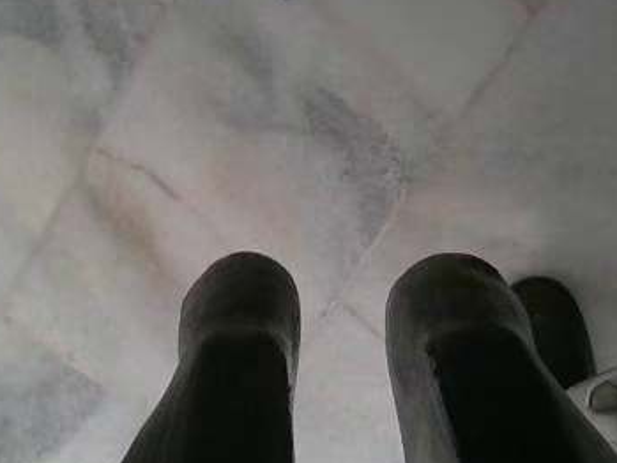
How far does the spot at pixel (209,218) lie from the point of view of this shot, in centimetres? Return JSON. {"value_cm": 64.3}
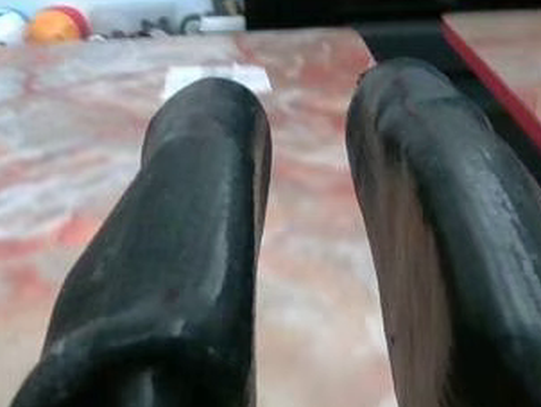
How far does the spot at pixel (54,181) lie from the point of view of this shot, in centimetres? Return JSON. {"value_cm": 51.3}
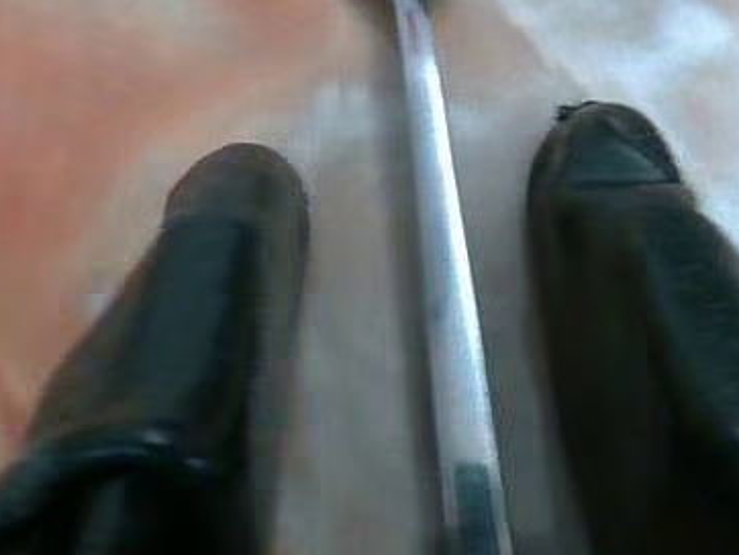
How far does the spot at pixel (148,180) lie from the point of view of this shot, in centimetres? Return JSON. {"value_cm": 11.3}
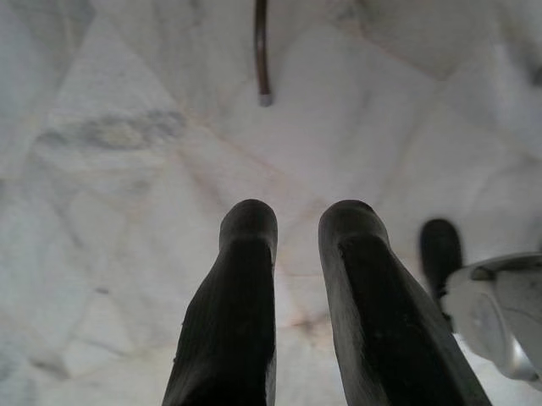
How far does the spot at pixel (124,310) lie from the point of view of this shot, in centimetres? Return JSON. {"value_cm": 71.6}
